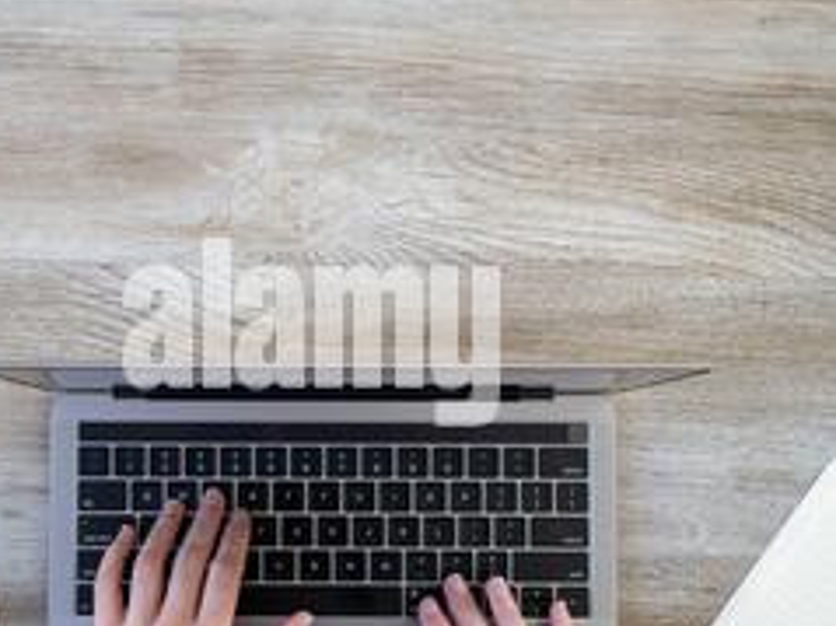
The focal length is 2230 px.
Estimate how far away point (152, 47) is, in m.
1.24
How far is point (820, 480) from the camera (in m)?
1.22
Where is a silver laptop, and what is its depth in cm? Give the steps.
Position in the image: (341, 540)
Edge pixels: (54, 561), (613, 526)
Span in the image = √((613 - 54)² + (561 - 526)²) = 560 px
Physical span ≈ 30.3 cm
Depth = focal length · physical span / span in the image = 2230 · 30.3 / 560 = 120.7 cm
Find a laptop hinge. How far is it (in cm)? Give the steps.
Position in the image: (327, 393)
Edge pixels: (113, 393), (554, 393)
Span in the image = 554 - 113 = 441 px
Physical span ≈ 23.8 cm
Depth = focal length · physical span / span in the image = 2230 · 23.8 / 441 = 120.3 cm
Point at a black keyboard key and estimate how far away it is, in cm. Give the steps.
Position in the image: (323, 599)
Edge pixels: (239, 599), (404, 599)
Span in the image = 404 - 239 = 165 px
Physical span ≈ 8.9 cm
Depth = focal length · physical span / span in the image = 2230 · 8.9 / 165 = 120.3 cm
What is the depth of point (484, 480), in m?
1.20
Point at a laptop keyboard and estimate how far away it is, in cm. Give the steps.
Position in the image: (355, 508)
Edge pixels: (78, 491), (589, 522)
Span in the image = √((589 - 78)² + (522 - 491)²) = 512 px
Physical span ≈ 27.6 cm
Depth = focal length · physical span / span in the image = 2230 · 27.6 / 512 = 120.2 cm
